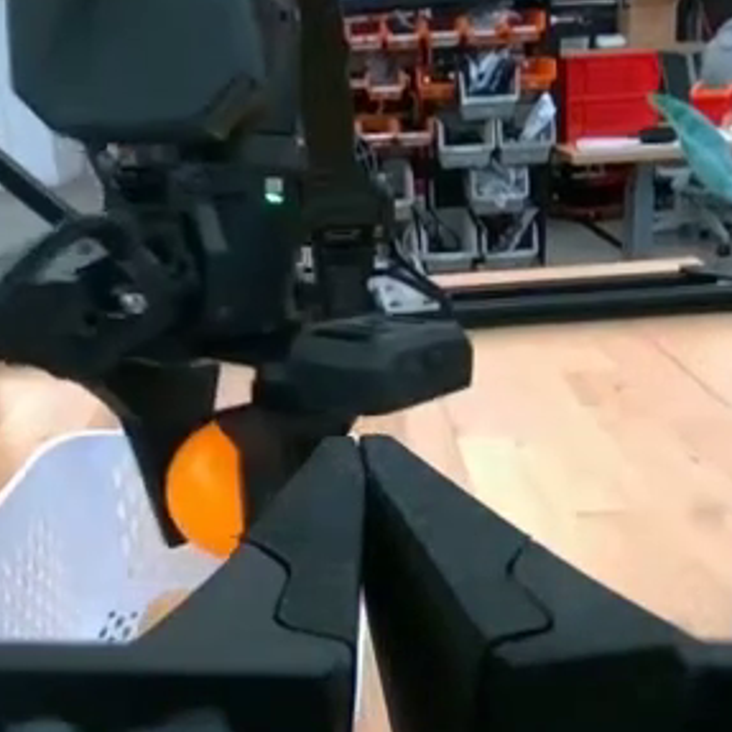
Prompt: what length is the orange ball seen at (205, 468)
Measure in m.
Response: 0.043 meters

